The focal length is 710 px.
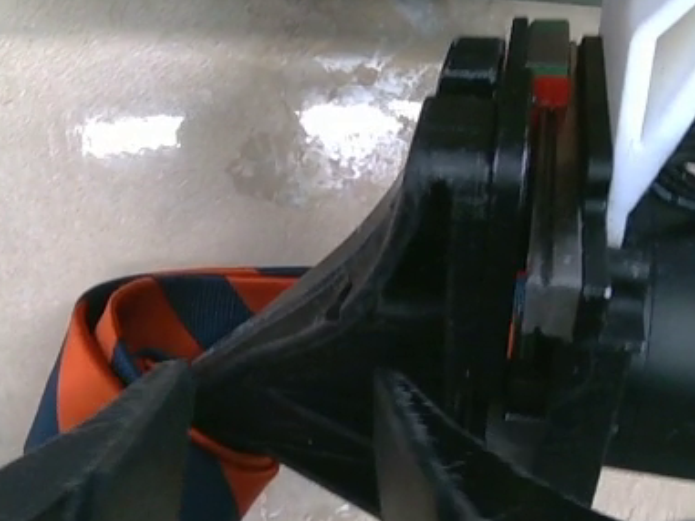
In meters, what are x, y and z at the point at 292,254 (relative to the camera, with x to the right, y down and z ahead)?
(-0.018, -0.002, 0.233)

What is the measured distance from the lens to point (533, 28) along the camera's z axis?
138 millimetres

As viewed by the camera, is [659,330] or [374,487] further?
[374,487]

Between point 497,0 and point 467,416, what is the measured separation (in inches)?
7.02

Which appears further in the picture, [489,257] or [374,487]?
[374,487]

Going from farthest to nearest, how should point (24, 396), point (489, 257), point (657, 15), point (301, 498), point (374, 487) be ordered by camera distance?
point (301, 498) > point (24, 396) > point (374, 487) > point (489, 257) > point (657, 15)

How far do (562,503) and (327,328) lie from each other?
68 millimetres

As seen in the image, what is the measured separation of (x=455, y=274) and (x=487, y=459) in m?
0.031

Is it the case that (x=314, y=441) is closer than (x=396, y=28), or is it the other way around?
(x=314, y=441)

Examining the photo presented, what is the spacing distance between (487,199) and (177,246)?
137mm

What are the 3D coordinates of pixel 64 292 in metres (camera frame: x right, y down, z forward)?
(-0.085, 0.010, 0.210)

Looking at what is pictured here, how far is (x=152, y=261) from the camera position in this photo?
218 mm

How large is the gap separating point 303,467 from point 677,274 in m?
0.098

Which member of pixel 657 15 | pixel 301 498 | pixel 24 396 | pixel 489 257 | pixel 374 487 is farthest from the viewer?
pixel 301 498

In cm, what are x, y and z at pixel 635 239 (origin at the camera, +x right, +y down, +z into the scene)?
(4.5, -0.3, 11.4)

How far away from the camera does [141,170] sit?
8.53 inches

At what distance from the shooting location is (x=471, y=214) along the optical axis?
107mm

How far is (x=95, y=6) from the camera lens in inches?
8.34

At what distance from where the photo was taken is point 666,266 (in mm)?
118

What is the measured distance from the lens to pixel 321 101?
23.6 centimetres

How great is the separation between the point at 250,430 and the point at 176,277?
5.6cm

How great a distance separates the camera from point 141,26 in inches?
8.51

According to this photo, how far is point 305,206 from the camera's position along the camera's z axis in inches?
9.24
